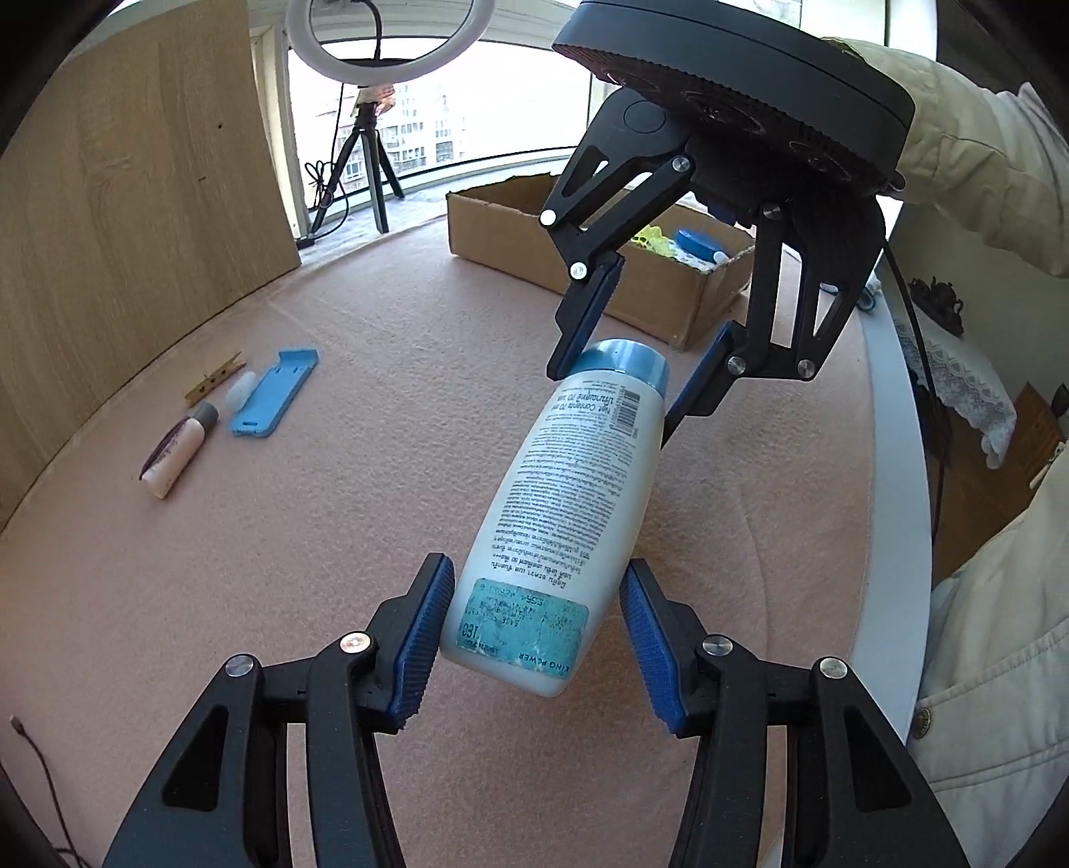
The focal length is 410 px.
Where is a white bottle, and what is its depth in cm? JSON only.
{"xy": [551, 553], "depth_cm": 10.4}
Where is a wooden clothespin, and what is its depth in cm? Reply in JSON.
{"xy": [232, 366], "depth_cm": 25.0}
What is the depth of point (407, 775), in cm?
10.9
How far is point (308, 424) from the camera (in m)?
0.217
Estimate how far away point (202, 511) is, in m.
0.173
